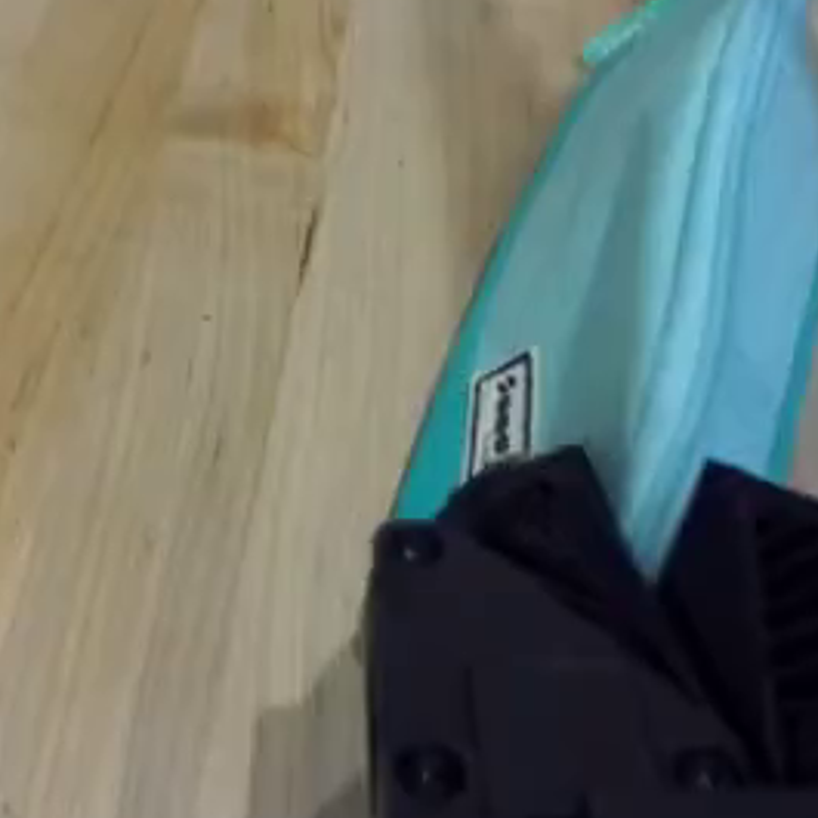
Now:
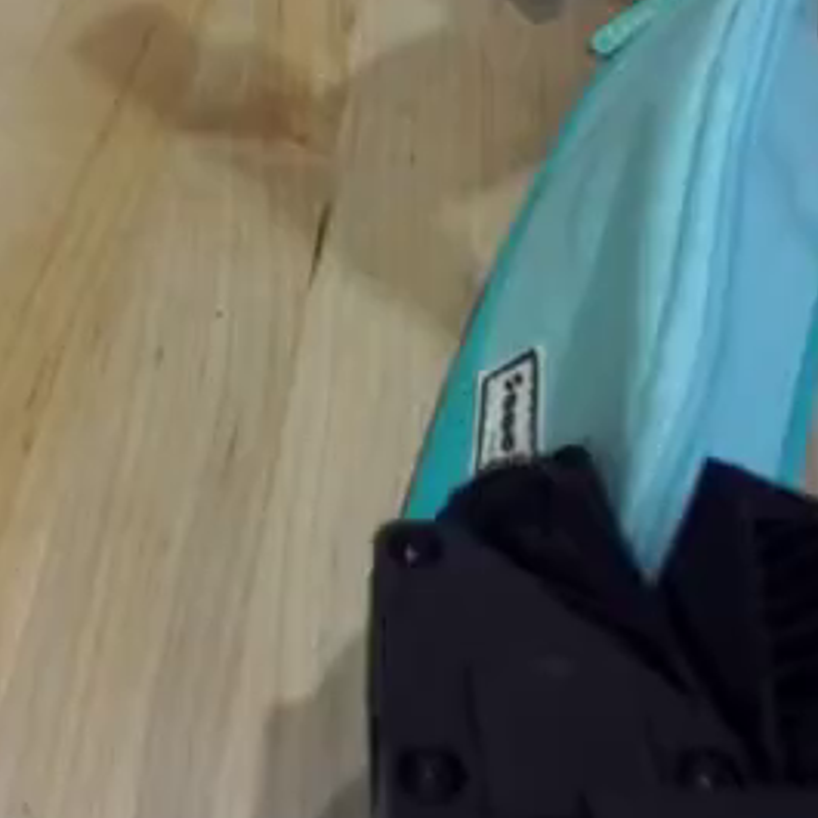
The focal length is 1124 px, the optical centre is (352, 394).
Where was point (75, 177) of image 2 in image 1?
[64, 178]
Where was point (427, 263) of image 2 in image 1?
[415, 268]
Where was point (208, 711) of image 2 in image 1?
[193, 712]
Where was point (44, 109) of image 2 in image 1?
[34, 110]
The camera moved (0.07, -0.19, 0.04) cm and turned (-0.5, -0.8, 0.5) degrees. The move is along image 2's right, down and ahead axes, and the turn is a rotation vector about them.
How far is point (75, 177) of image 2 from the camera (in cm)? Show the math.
In image 1: (64, 178)
Lens distortion: small
With the camera's turn undone = (64, 178) rotated by (0.5, 0.8, -0.5) degrees = (78, 171)
Disparity in y = 171 - 177 = -6 px, too small to triangulate
Depth ~ 30.8 cm
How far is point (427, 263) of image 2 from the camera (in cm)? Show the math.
In image 1: (415, 268)
Lens distortion: small
With the camera's turn undone = (415, 268) rotated by (0.5, 0.8, -0.5) degrees = (430, 257)
Disparity in y = 257 - 263 = -6 px, too small to triangulate
Depth ~ 30.8 cm
